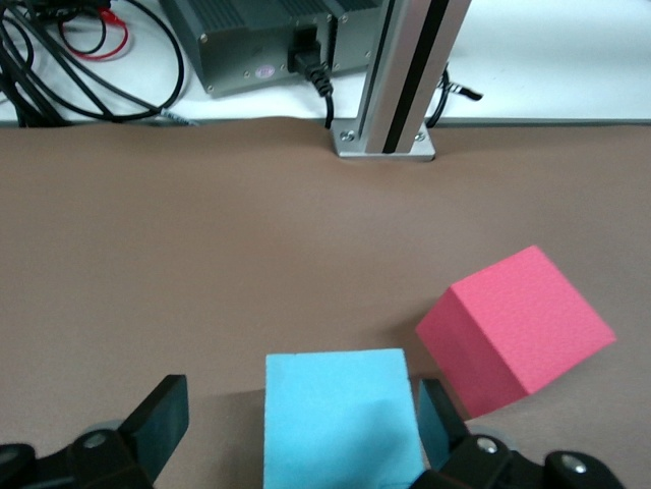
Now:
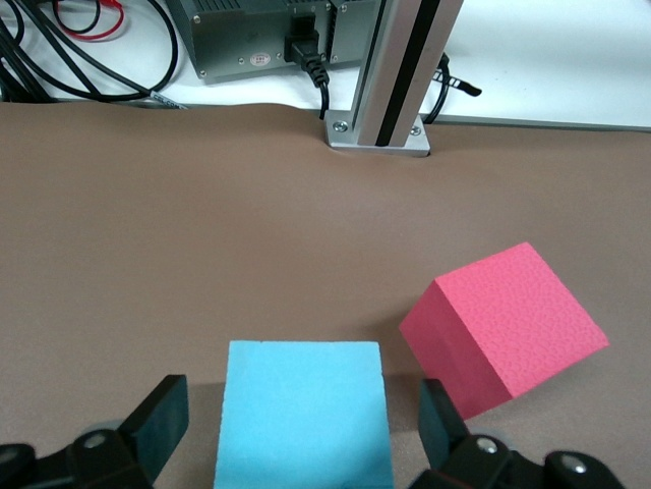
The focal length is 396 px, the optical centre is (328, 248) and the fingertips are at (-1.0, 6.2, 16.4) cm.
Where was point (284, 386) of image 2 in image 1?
[319, 394]
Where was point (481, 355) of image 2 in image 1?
[497, 355]
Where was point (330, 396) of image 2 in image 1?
[361, 401]
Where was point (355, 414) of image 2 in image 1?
[385, 417]
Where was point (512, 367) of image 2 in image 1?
[526, 366]
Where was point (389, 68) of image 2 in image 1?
[395, 79]
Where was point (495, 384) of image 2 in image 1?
[512, 382]
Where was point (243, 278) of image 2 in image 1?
[265, 288]
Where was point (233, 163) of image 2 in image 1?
[246, 177]
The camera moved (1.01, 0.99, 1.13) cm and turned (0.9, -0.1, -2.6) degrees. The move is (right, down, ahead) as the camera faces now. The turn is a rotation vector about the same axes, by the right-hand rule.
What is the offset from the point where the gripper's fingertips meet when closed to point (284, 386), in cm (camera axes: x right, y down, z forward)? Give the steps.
Match in image 1: (319, 394)
Lens distortion: small
Corrected for the turn = (319, 394) rotated by (-0.9, 0.1, 2.6) degrees = (313, 401)
Disparity in x = 313 - 284 = 29 px
Pixels from centre = 313 - 328 = -15 px
Depth = (focal length × move right - pixels from centre × move ahead) / disparity = (396 × 1.01 - (-15) × 1.13) / 29 = (399.96 - (-16.95)) / 29 = 416.91 / 29 = 14.4 cm
Right of the camera = (x - centre x) × depth / focal length = (284 - 328) × 14.4 / 396 = -1.6 cm
Down from the camera = (y - centre y) × depth / focal length = (386 - 248) × 14.4 / 396 = 5.0 cm
Offset = (right, down, depth) - fingertips = (-1.6, 5.0, 14.4) - (-1.0, 6.2, 16.4) = (-0.6, -1.2, -2.0) cm
Between the fingers? maybe
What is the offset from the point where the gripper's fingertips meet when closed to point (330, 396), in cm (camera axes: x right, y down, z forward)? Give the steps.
Match in image 1: (361, 401)
Lens distortion: small
Corrected for the turn = (361, 401) rotated by (-0.9, 0.1, 2.6) degrees = (355, 410)
Disparity in x = 355 - 330 = 25 px
Pixels from centre = 355 - 328 = 27 px
Depth = (focal length × move right - pixels from centre × move ahead) / disparity = (396 × 1.01 - 27 × 1.13) / 25 = (399.96 - 30.51) / 25 = 369.45 / 25 = 14.8 cm
Right of the camera = (x - centre x) × depth / focal length = (330 - 328) × 14.8 / 396 = 0.1 cm
Down from the camera = (y - centre y) × depth / focal length = (396 - 248) × 14.8 / 396 = 5.5 cm
Offset = (right, down, depth) - fingertips = (0.1, 5.5, 14.8) - (-1.0, 6.2, 16.4) = (1.1, -0.7, -1.6) cm
Between the fingers? yes
